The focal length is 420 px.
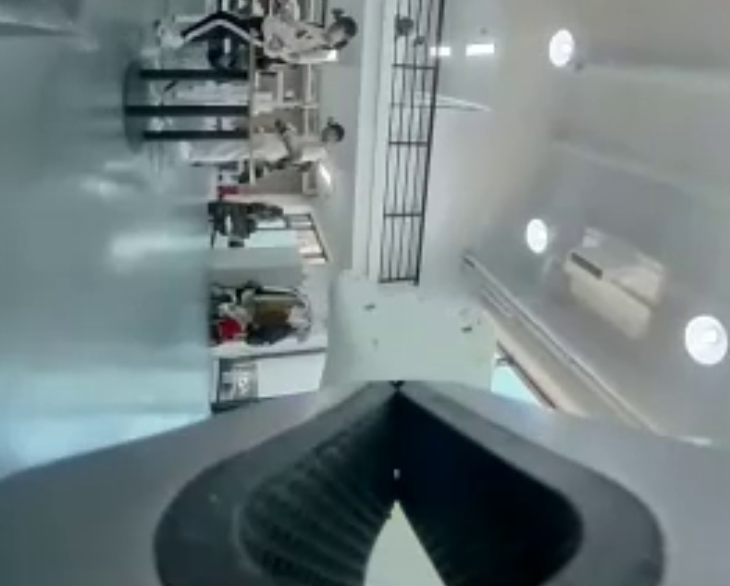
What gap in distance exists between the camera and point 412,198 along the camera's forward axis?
278.14 inches

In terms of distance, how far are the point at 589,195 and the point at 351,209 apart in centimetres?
390.7

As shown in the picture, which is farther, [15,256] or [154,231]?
[154,231]

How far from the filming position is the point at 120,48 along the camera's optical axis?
1956 millimetres

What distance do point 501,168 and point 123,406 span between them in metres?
6.782

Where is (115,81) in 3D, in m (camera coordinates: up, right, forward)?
(1.095, -1.426, 1.950)

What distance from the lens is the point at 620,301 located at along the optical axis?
522.5 centimetres

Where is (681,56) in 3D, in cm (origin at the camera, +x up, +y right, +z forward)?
(285.8, 418.3, 400.4)

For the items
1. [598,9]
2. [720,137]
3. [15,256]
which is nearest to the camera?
[15,256]

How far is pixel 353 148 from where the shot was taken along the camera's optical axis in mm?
6340

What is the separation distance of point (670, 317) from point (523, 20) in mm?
5211

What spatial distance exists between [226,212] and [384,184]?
3.232 metres

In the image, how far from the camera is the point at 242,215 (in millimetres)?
7966

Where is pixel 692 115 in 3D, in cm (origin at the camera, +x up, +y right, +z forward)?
(202.6, 417.4, 407.6)

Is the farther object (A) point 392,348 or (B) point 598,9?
(B) point 598,9

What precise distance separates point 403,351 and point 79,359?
201.7cm

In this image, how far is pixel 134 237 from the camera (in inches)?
104.88

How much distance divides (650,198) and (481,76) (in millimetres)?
3489

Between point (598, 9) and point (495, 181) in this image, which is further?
point (495, 181)

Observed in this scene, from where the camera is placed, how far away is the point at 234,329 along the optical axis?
21.472ft

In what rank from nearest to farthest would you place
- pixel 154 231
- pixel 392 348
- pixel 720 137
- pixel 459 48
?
pixel 392 348
pixel 154 231
pixel 720 137
pixel 459 48

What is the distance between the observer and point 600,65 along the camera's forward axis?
5.288 metres

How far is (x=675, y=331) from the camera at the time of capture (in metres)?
4.787
